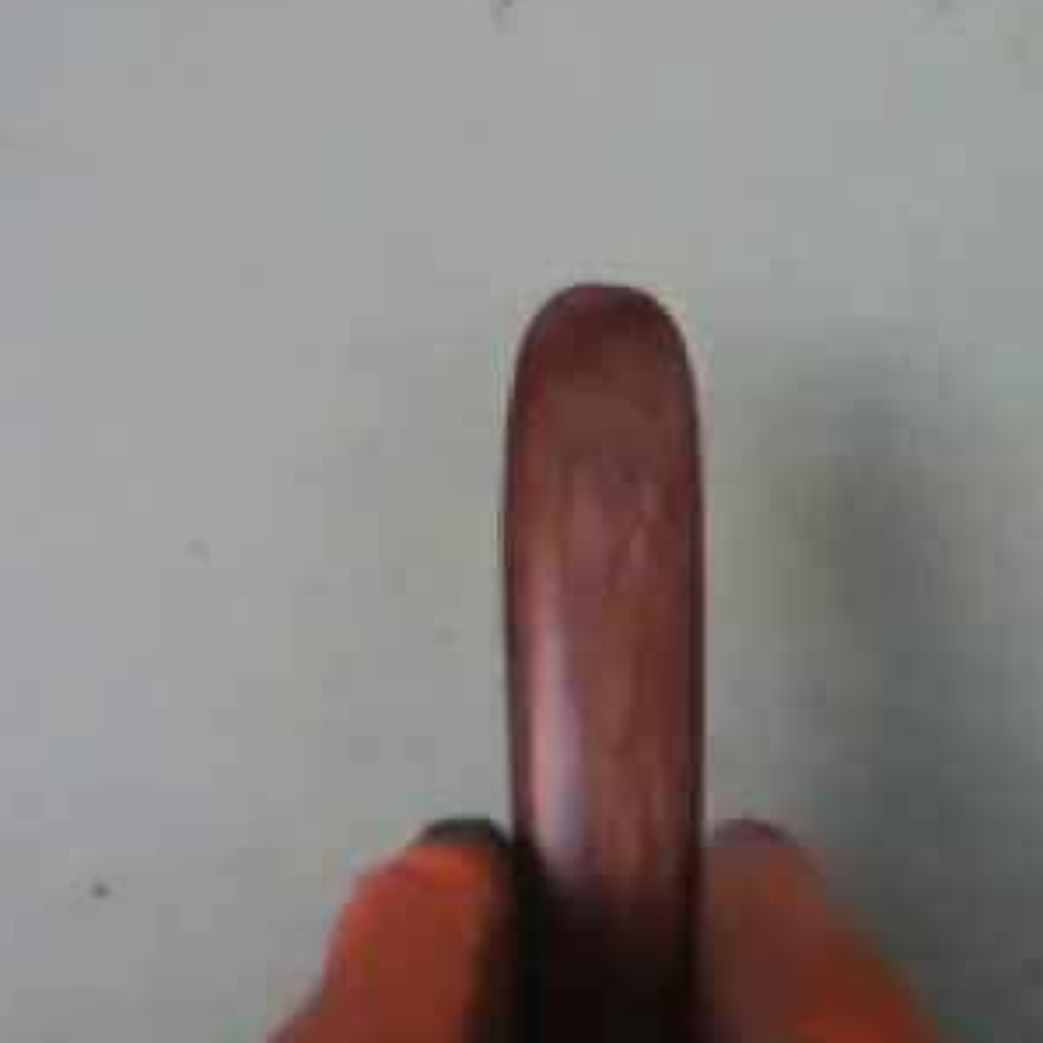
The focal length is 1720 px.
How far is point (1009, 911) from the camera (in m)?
0.163
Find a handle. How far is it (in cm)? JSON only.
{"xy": [607, 488], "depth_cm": 10.5}
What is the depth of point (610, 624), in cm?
10.4
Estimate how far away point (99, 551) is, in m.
0.159
